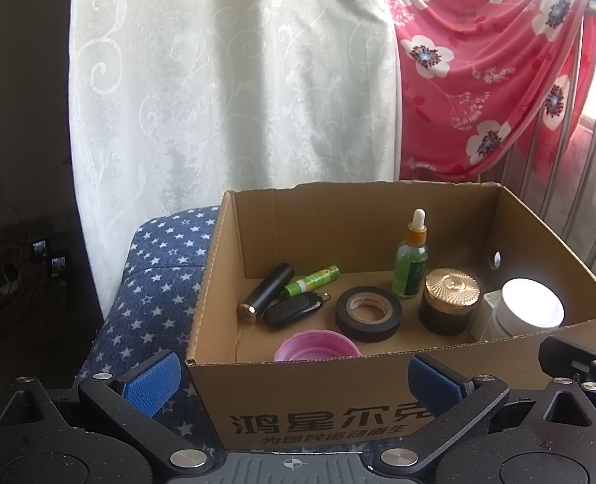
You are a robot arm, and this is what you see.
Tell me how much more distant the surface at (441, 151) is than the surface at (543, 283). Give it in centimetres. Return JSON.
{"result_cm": 105.5}
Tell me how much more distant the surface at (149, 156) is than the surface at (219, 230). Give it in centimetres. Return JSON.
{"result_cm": 23.6}
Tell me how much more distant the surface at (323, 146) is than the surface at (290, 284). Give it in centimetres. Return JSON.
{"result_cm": 74.7}
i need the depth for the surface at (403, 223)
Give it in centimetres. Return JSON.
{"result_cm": 37.6}
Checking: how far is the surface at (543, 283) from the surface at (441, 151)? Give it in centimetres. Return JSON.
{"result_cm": 118.3}
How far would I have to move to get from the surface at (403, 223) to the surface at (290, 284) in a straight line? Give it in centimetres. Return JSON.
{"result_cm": 13.8}
